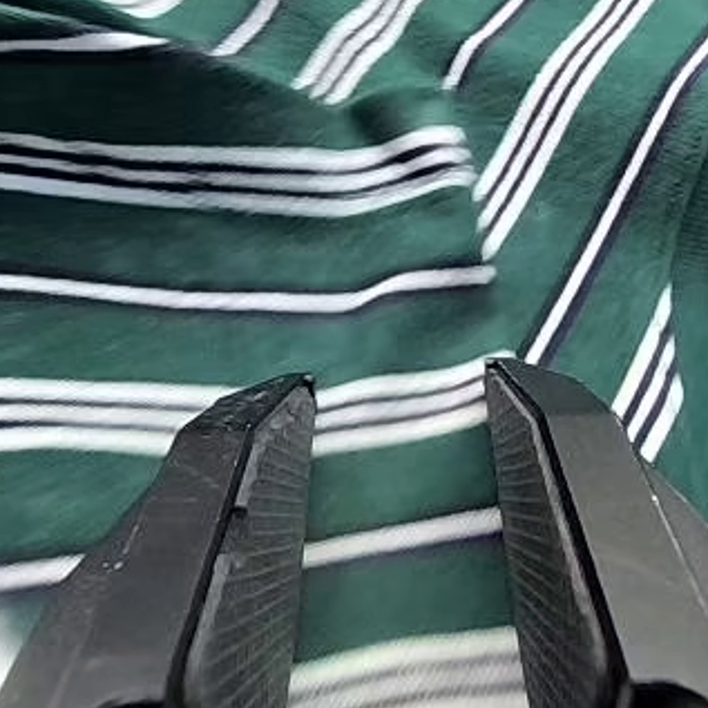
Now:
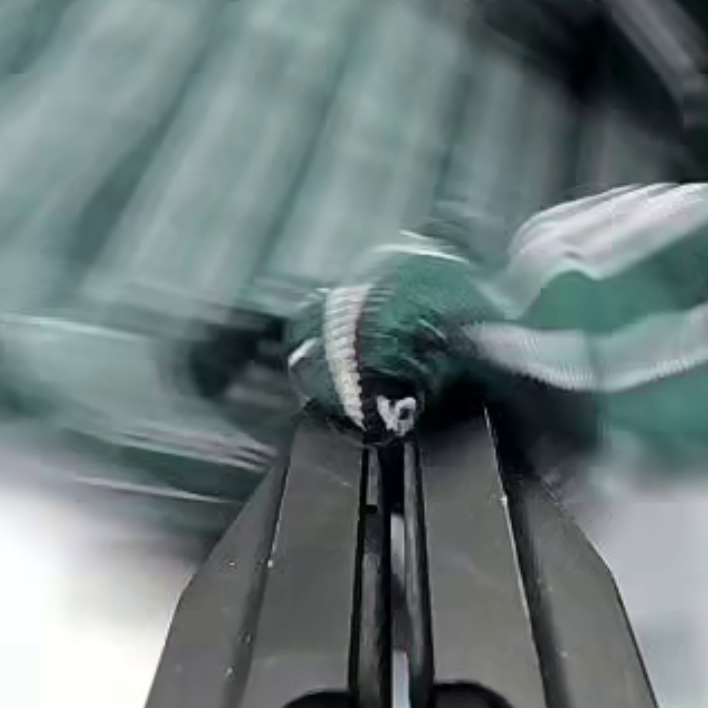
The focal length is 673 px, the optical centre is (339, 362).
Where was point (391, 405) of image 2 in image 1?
moved
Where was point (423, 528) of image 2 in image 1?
on the gripper
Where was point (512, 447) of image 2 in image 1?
on the gripper
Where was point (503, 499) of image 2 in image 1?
on the gripper
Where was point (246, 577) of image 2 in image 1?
on the gripper
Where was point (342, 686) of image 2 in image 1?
on the gripper
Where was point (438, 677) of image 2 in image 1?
on the gripper
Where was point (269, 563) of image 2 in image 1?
on the gripper
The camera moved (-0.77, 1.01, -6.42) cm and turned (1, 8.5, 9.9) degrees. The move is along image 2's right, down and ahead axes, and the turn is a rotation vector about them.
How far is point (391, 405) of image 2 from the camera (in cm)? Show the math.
In image 1: it moved, so can't triangulate
Estimated depth ≈ 7.7 cm
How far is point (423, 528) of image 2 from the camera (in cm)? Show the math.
In image 1: it moves with the camera, so can't triangulate
Estimated depth ≈ 6.5 cm
